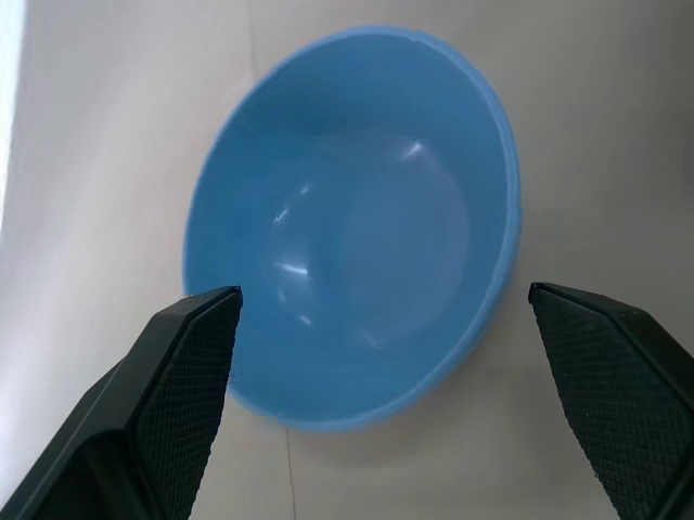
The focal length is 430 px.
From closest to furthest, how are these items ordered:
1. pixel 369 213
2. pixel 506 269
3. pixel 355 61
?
1. pixel 506 269
2. pixel 355 61
3. pixel 369 213

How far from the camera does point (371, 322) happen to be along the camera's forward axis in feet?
0.593

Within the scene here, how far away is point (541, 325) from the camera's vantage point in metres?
0.099

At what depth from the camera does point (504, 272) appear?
111mm

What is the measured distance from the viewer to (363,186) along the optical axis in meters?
0.197

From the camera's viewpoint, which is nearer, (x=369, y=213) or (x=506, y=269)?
(x=506, y=269)

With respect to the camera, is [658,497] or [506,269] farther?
[506,269]

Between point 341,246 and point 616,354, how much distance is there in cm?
14.2

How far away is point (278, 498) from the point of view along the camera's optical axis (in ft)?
0.695

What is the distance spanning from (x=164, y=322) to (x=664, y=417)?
81 mm

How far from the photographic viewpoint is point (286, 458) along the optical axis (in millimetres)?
213

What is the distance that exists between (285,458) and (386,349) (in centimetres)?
9.1

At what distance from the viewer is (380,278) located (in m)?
0.187

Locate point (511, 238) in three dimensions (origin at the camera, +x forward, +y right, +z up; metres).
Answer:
(0.111, 0.042, 0.006)

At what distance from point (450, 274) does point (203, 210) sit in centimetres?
11.3

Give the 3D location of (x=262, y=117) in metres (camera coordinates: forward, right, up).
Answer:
(0.186, -0.037, 0.063)

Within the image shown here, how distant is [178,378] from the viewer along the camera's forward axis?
67 mm

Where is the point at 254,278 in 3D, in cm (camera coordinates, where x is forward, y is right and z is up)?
(19.8, -4.3, -0.8)

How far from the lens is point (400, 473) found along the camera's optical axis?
165 mm

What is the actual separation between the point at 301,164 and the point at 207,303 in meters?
0.132

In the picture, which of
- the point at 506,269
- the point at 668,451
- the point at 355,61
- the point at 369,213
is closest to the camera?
the point at 668,451

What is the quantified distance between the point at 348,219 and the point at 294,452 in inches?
4.65

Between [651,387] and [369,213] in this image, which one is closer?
[651,387]
